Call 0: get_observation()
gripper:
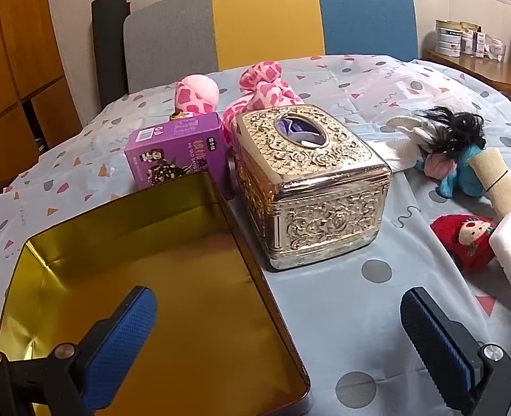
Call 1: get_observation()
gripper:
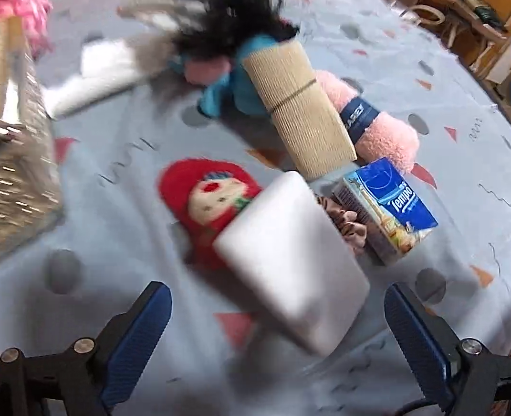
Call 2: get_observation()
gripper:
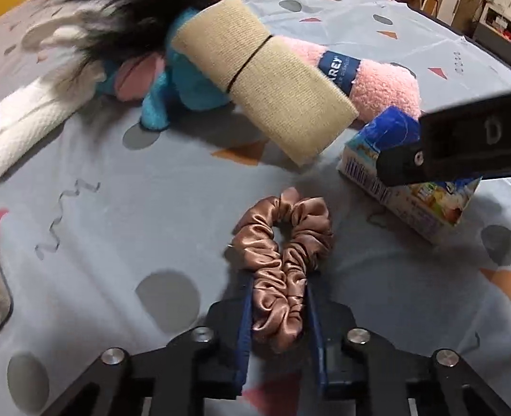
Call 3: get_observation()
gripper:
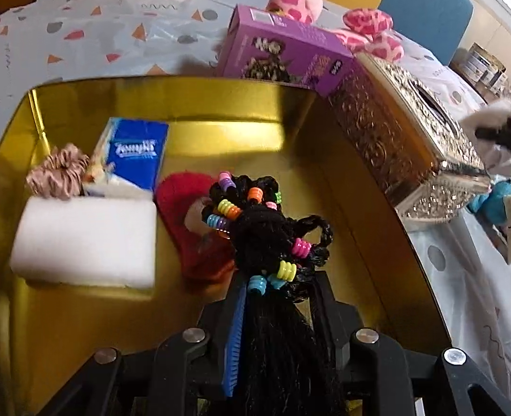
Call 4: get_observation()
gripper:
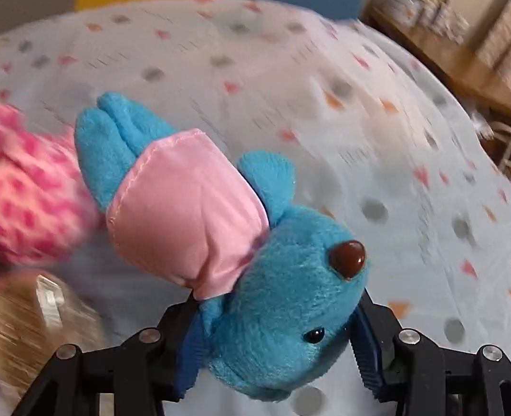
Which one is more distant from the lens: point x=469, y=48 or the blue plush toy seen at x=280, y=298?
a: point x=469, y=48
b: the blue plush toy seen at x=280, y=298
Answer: a
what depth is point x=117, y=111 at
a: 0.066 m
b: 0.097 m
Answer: b
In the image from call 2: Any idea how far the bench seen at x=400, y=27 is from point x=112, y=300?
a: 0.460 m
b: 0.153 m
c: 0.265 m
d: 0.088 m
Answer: a
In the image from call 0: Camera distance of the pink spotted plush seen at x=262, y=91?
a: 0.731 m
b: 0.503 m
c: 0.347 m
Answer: c
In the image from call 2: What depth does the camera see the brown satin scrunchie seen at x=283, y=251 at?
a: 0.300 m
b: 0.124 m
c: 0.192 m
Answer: b
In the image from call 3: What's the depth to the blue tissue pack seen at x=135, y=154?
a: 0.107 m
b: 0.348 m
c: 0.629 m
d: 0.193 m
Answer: d
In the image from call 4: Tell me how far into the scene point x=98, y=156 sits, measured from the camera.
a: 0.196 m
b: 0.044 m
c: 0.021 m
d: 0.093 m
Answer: d
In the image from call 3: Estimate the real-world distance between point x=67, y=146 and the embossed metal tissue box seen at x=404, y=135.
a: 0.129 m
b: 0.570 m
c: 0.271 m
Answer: c
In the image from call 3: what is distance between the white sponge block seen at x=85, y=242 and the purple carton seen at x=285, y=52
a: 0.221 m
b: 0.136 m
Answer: a
